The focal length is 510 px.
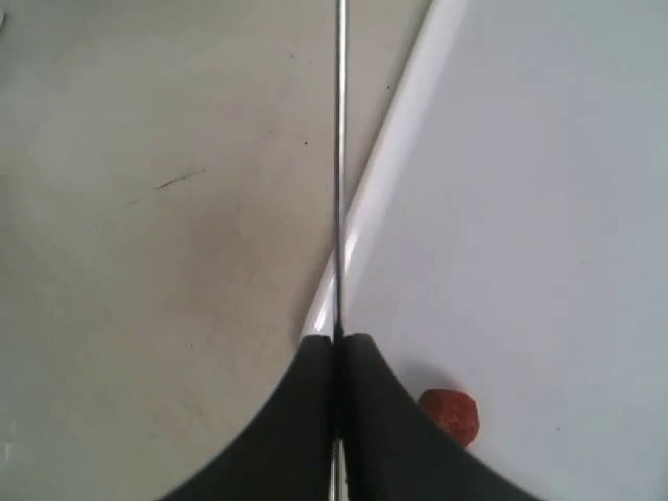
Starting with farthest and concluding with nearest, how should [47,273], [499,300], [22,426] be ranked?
[47,273]
[22,426]
[499,300]

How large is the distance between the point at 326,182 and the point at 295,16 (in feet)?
0.472

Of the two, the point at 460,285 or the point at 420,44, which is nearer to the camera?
the point at 460,285

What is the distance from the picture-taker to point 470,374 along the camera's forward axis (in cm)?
22.7

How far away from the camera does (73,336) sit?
0.452 m

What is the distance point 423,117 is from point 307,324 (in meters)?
0.129

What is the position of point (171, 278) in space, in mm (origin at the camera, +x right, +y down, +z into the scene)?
(-120, 36, 385)

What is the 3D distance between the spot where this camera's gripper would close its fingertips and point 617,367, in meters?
0.130

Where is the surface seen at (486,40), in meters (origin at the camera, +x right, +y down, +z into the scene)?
(0.080, -0.098, 0.268)

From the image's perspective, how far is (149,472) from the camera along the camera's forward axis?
0.342 meters

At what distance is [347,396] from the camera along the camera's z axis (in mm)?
98

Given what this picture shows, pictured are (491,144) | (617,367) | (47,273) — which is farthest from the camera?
(47,273)

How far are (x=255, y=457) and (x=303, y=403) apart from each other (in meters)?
0.017

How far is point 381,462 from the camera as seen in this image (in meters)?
0.069

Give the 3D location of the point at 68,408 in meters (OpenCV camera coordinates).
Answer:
(-0.216, 0.146, 0.426)

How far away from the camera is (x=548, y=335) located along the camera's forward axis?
212 millimetres

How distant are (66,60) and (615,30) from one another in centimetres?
62.3

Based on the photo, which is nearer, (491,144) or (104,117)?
(491,144)

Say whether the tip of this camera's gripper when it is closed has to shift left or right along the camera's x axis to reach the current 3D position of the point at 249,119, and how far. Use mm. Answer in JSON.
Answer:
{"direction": "left", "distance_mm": 62}

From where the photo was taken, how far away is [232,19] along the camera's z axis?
1.413 feet

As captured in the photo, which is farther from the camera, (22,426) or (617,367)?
(22,426)

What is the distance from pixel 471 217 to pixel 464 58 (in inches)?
3.49

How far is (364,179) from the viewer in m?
0.284

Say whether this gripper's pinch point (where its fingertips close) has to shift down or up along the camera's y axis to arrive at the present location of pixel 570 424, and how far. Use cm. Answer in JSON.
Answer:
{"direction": "down", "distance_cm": 4.1}

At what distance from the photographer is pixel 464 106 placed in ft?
0.872

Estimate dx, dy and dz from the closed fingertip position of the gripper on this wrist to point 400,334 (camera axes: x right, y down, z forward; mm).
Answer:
(32, 18, 134)

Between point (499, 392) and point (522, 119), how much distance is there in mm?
125
